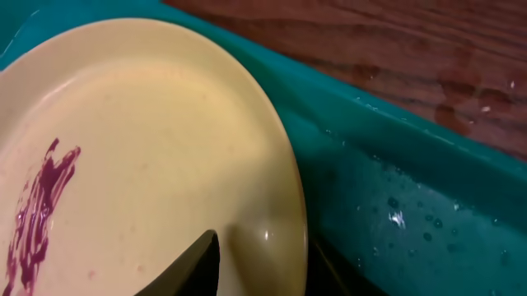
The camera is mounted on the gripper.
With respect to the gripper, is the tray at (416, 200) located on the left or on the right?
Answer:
Right
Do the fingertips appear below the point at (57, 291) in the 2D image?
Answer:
No
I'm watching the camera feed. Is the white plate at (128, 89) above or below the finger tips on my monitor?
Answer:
Above
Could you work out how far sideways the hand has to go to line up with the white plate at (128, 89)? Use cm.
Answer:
Left: 6.7 cm
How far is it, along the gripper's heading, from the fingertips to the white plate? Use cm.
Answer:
~6.2 cm
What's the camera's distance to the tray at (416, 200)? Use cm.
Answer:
~9.5 cm
